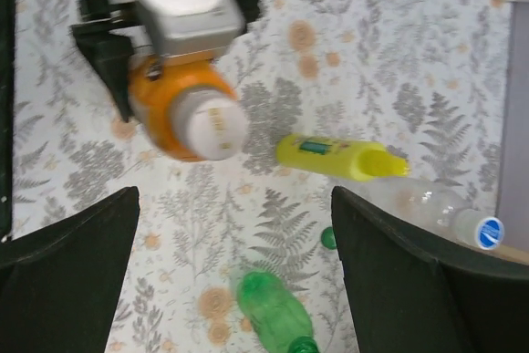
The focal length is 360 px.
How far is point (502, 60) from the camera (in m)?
0.57
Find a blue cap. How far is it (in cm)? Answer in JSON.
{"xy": [488, 233], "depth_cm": 30.1}
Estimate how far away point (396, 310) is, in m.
0.09
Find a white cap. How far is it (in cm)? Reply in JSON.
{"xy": [210, 122], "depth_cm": 15.7}
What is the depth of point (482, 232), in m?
0.30
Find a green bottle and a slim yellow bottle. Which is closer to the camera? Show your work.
Green bottle: at (278, 313), depth ≈ 37.8 cm
Slim yellow bottle: at (337, 156), depth ≈ 33.8 cm
Compare the depths: 33.8 < 37.8
Answer: slim yellow bottle
